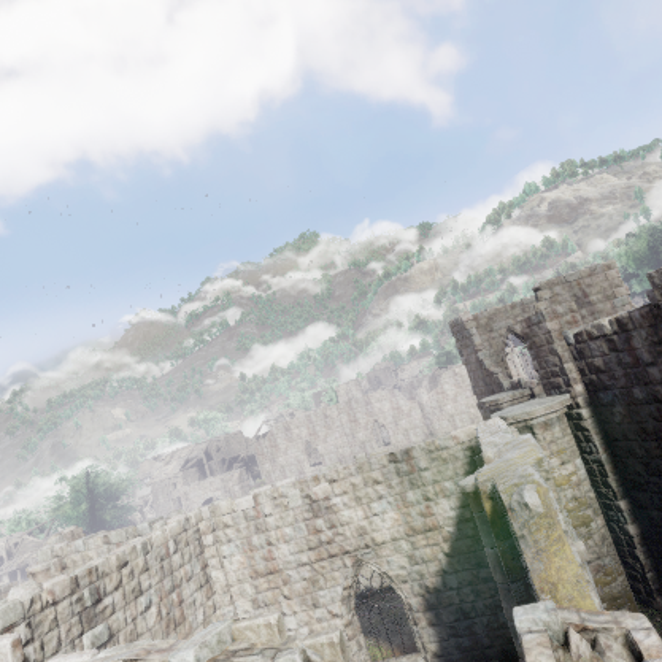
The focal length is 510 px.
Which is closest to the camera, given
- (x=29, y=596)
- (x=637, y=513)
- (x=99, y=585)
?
(x=29, y=596)

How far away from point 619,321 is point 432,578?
342 inches

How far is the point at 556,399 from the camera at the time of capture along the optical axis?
1434 centimetres

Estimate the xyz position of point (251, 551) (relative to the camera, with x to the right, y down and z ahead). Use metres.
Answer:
(-2.38, 6.73, 15.73)

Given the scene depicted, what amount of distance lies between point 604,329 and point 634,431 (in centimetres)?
281

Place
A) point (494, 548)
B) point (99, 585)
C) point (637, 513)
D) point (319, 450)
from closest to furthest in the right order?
point (494, 548), point (99, 585), point (637, 513), point (319, 450)

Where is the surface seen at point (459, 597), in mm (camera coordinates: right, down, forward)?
(3591, 7399, 14128)

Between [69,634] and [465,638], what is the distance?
9907 mm

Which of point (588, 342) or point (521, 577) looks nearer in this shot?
point (521, 577)

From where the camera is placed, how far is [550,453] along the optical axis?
46.3 feet

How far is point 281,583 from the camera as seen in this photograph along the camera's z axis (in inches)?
609

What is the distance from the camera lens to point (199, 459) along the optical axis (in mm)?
71019

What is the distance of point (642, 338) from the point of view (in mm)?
12356

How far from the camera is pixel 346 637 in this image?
14.9 meters

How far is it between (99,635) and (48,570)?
7.52 m

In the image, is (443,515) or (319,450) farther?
(319,450)

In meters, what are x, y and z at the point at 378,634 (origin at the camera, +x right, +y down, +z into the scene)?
(1.80, 11.20, 18.97)

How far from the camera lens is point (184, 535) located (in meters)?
15.2

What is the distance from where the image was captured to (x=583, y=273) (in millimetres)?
21987

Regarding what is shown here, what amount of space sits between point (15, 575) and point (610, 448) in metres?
84.5

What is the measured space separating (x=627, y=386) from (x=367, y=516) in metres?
7.99

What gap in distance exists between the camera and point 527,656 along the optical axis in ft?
16.5

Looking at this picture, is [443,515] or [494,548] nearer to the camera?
[494,548]
